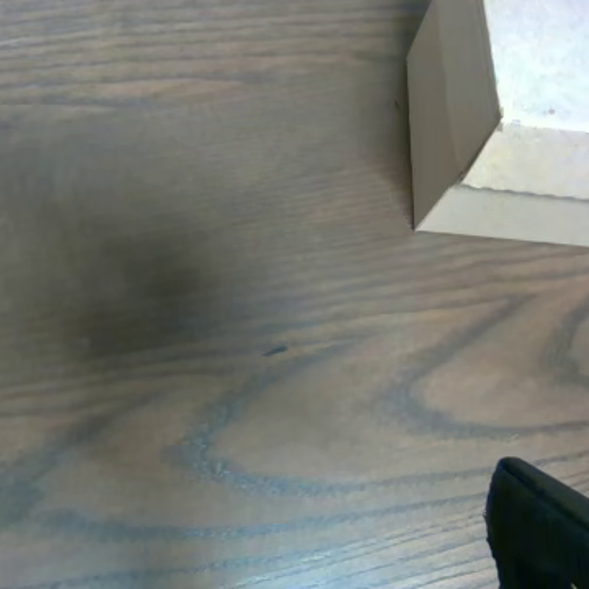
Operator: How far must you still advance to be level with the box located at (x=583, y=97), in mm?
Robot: Around 164 mm to go.
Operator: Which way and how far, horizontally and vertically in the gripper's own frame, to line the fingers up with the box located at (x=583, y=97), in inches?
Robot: Move the gripper 5.7 in right and 2.0 in up.
